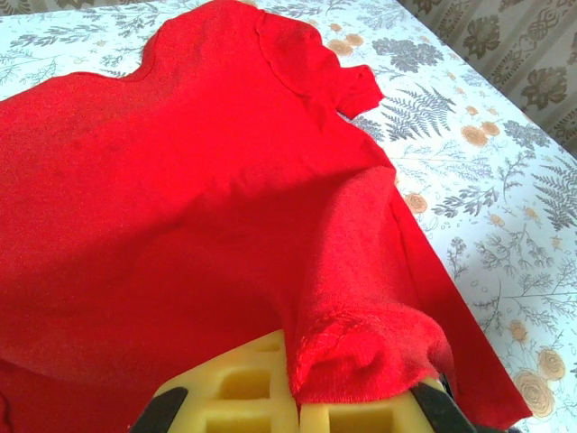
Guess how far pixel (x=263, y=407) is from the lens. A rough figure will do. 6 cm
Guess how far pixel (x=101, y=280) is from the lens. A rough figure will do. 27 cm
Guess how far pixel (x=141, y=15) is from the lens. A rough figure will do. 48 cm
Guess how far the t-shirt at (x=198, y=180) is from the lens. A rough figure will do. 35 cm
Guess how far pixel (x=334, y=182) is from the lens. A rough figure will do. 38 cm
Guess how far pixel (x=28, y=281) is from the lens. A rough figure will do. 26 cm
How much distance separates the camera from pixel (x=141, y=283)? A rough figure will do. 28 cm
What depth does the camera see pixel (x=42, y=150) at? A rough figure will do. 31 cm
